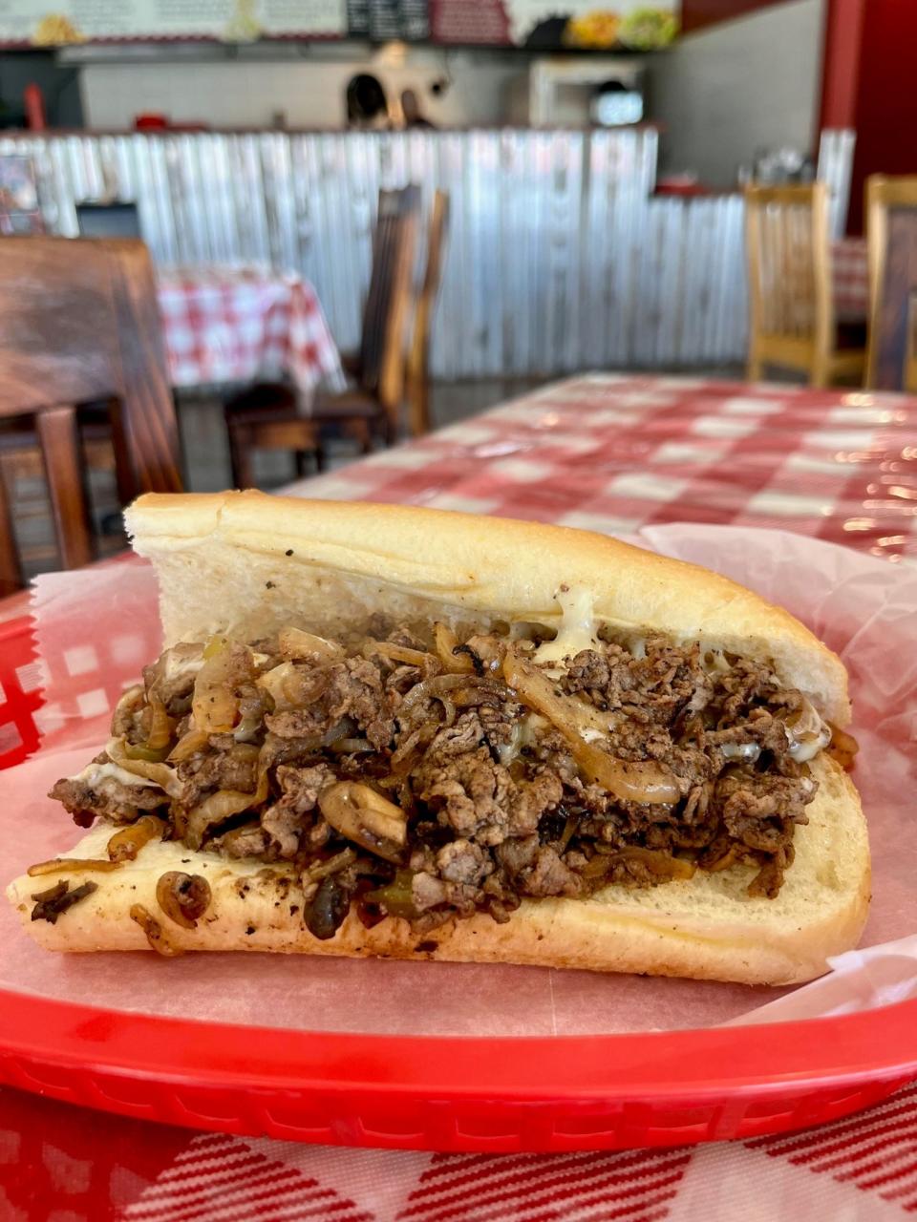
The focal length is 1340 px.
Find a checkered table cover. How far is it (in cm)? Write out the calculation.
Pixel: (244, 328)
Edge pixels: (160, 309), (336, 348)
Span in the image = sqrt((336 - 160)^2 + (348 - 309)^2) = 180 px
Physical span: about 51.8 cm
Distance from the camera = focal length * physical span / span in the image = 1340 * 51.8 / 180 = 385.6 cm
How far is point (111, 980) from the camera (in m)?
1.47
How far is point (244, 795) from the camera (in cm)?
152.3
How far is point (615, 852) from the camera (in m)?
1.51
